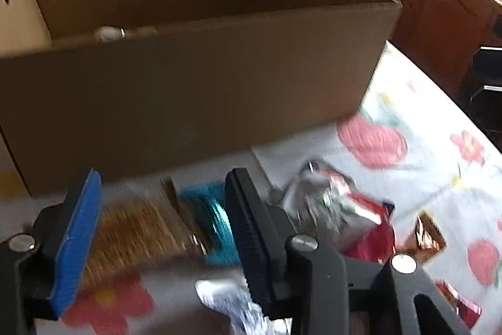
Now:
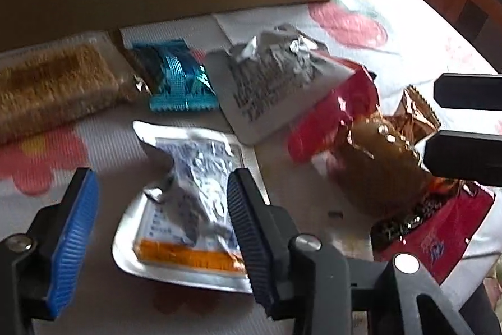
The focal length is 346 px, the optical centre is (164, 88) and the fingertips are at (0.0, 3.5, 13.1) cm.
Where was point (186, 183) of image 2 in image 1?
out of view
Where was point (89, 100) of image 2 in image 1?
[154, 261]
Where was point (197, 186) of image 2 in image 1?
out of view
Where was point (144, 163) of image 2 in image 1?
[206, 318]
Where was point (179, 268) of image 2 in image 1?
out of view
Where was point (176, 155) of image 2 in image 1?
[231, 312]
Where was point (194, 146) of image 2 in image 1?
[244, 298]
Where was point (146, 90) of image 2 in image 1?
[201, 247]
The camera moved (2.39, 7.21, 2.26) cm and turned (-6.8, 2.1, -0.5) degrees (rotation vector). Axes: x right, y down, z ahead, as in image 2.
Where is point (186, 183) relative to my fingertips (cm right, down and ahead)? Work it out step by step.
Same point in image 1: out of view, so can't triangulate
Estimated depth ≈ 13.4 cm
Right of the camera = (x − centre x) × depth ÷ focal length = (186 − 164) × 13.4 ÷ 346 = 0.9 cm
Down from the camera = (y − centre y) × depth ÷ focal length = (183 − 88) × 13.4 ÷ 346 = 3.7 cm
From the fingertips = (right, down, depth) − fingertips = (0.9, 3.7, 13.4) − (0.0, 3.5, 13.1) = (0.9, 0.2, 0.3) cm
Would the fingertips close on that exact spot? yes
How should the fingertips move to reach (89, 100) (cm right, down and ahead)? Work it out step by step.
Same point in image 1: (154, 261)
Lens distortion: too large to triangulate
Estimated depth ≈ 17.1 cm
Right of the camera = (x − centre x) × depth ÷ focal length = (89 − 164) × 17.1 ÷ 346 = -3.7 cm
Down from the camera = (y − centre y) × depth ÷ focal length = (100 − 88) × 17.1 ÷ 346 = 0.6 cm
From the fingertips = (right, down, depth) − fingertips = (-3.7, 0.6, 17.1) − (0.0, 3.5, 13.1) = (-3.7, -2.9, 4.0) cm
Would the fingertips close on that exact spot? no
